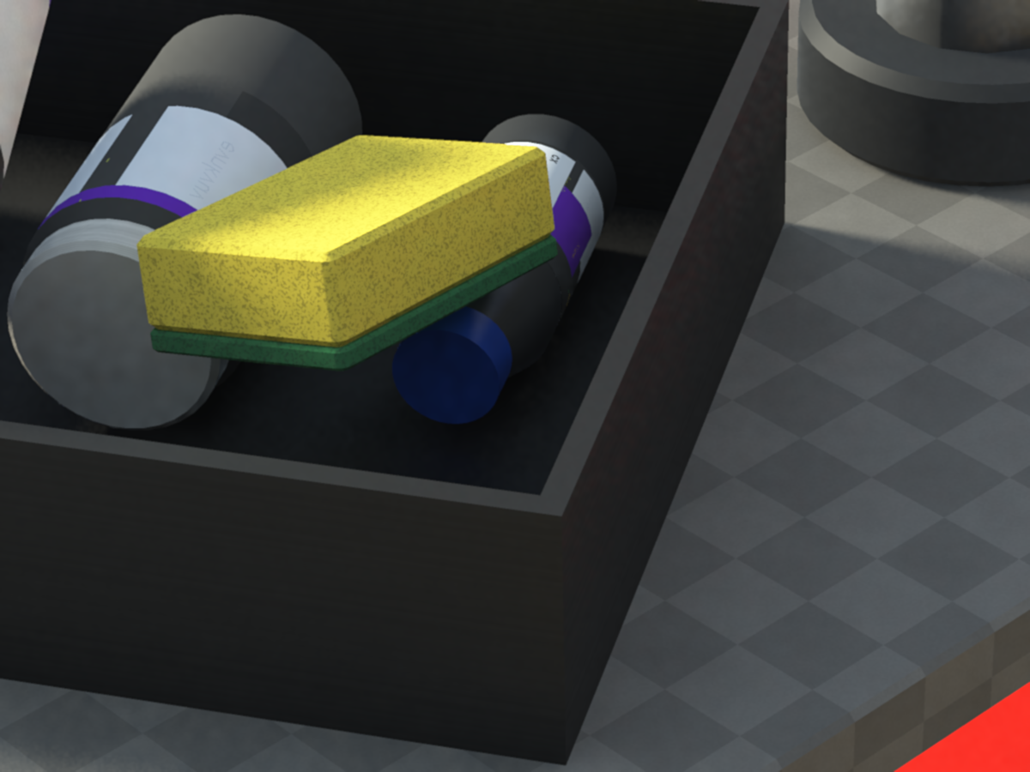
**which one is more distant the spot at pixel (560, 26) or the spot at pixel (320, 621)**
spot at pixel (560, 26)

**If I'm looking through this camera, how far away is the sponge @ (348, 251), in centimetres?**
100.1

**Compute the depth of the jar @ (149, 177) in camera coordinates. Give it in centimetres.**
108.5

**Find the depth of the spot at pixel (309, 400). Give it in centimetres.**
111.2

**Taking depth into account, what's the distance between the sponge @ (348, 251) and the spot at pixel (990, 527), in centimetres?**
19.1

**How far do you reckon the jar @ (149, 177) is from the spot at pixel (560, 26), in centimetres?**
14.5

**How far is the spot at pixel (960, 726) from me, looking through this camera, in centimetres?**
103.4

